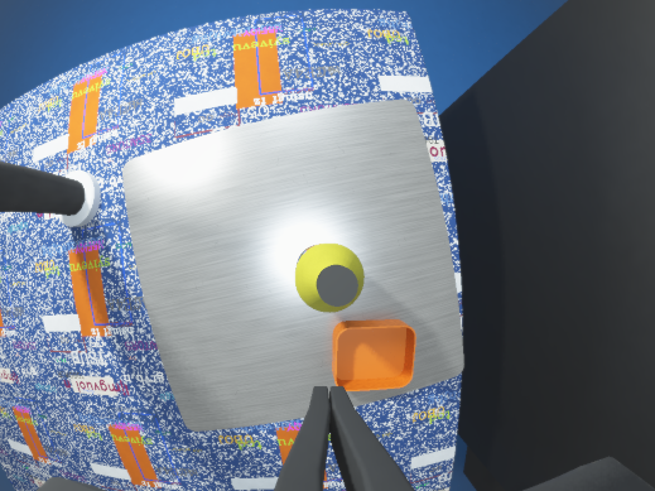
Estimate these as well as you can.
(1) Wrist camera view: which way, up or down, to aim the gripper at the bottle at (331, 279)?
Solution: Up.
(2) How far away from the fingertips is the tray at (372, 355)?
Solution: Approx. 12.4 in.
(3) Please say if the spot at pixel (298, 104) is on the left or right of the tool.
Solution: Left.
(4) Tell the distance of the fingers tips to the spot at pixel (365, 177).
Solution: Approx. 13.6 in.
(5) Is the target, the spot at pixel (425, 126), left or right of where the fingers are?
Solution: Right.
(6) If we only count the gripper's forward direction, how far is the bottle at (331, 279) from the fingertips?
Solution: Approx. 3.9 in.
